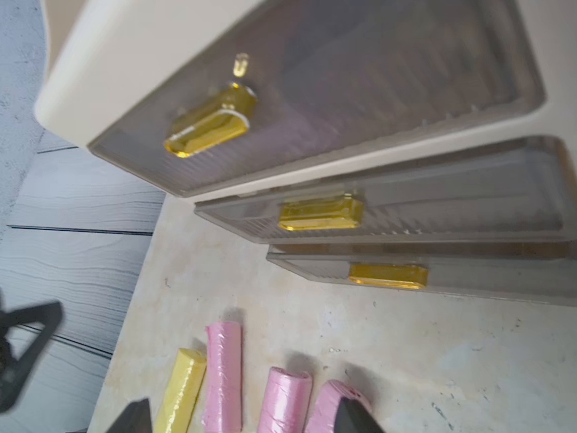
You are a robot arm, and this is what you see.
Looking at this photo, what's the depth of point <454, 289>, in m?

Close to 0.230 meters.

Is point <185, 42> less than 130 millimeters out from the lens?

yep

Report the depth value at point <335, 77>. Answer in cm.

Depth: 9.8 centimeters.

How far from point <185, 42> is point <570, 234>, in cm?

Around 15.3 centimeters.

